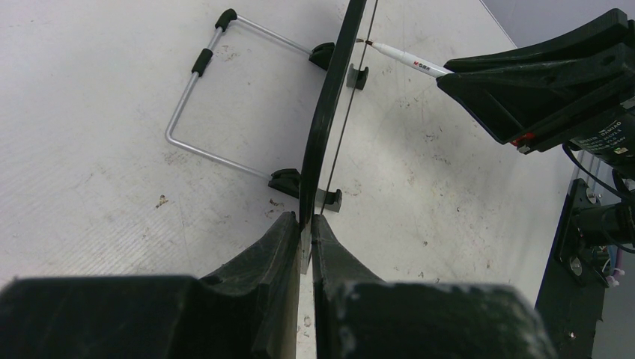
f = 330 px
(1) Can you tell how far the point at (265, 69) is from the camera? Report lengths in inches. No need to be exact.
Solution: 13 inches
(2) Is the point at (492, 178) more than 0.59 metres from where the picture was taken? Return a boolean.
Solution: False
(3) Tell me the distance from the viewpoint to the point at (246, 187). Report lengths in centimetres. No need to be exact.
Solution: 29 centimetres
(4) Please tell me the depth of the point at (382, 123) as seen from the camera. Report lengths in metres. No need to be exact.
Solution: 0.39 metres
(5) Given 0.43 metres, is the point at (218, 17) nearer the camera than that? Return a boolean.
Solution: True
